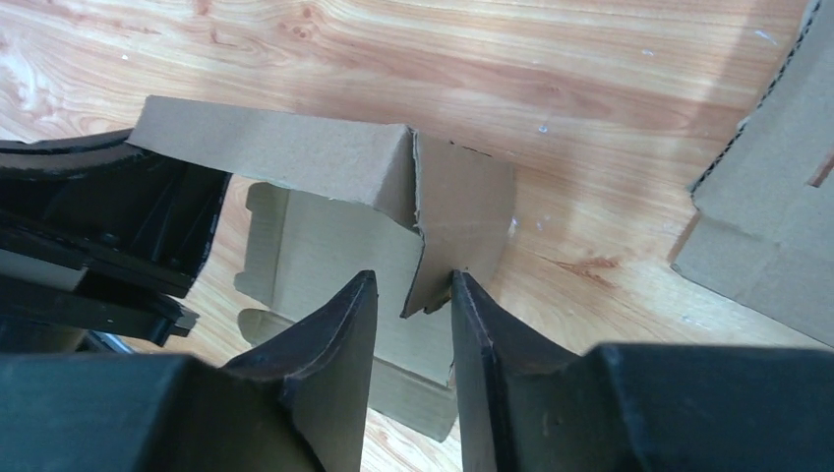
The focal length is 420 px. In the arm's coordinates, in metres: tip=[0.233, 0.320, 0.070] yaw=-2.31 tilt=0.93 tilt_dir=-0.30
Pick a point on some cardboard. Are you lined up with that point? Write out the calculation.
Cardboard: at (756, 253)
Where the gripper would land if lowered straight down: (461, 264)
Gap right in the picture ≈ 0.109 m
Gap up in the picture ≈ 0.011 m
Picture right, in the arm's axes = (cos(yaw), sin(yaw)) = (cos(-2.31), sin(-2.31)) = (-0.674, -0.739)
Picture up, in the arm's axes = (-sin(yaw), cos(yaw)) = (0.739, -0.674)
Move = gap right × picture right + gap up × picture up = 0.109 × (-0.674, -0.739) + 0.011 × (0.739, -0.674) = (-0.065, -0.088) m
Goal = tip + move = (0.233, 0.320) + (-0.065, -0.088) = (0.168, 0.232) m
Distance to move = √((-0.065)² + (-0.088)²) = 0.109 m
Lined up (within 0.02 m)? 0.109 ≥ 0.02, so no
